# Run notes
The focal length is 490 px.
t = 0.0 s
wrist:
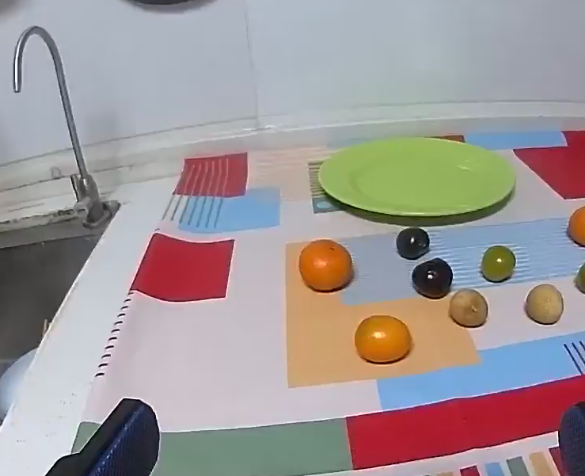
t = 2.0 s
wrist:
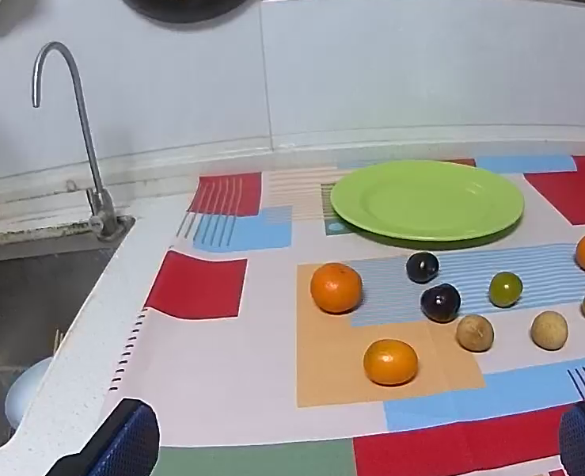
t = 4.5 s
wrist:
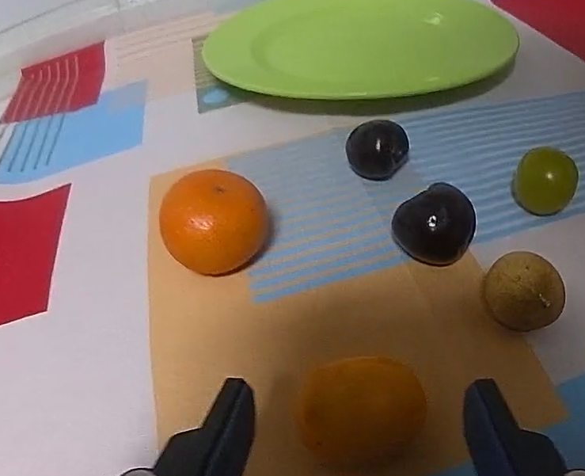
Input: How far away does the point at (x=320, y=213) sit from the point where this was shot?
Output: 209 mm
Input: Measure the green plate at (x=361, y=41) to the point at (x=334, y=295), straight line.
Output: 228 mm
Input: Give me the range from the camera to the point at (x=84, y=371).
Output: 167 mm
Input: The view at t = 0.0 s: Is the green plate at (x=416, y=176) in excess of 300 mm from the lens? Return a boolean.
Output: True
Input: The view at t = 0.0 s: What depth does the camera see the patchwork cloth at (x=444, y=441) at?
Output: 245 mm
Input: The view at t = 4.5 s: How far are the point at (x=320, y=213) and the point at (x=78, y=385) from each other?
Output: 121 mm
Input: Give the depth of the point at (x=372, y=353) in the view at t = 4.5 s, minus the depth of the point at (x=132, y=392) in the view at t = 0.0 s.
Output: -149 mm
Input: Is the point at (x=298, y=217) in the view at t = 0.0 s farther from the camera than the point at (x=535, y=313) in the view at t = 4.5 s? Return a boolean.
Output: True
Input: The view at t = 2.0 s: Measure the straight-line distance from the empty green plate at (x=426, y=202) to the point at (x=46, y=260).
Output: 493 mm
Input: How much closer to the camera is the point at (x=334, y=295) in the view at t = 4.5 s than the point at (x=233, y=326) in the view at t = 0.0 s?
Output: 183 mm
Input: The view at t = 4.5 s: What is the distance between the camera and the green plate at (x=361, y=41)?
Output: 331 mm
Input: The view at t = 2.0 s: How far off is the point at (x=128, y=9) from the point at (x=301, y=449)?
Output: 566 mm
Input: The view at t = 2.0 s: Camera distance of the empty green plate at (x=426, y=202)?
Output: 549 mm
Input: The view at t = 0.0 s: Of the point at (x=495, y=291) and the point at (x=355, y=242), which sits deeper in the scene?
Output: The point at (x=355, y=242)
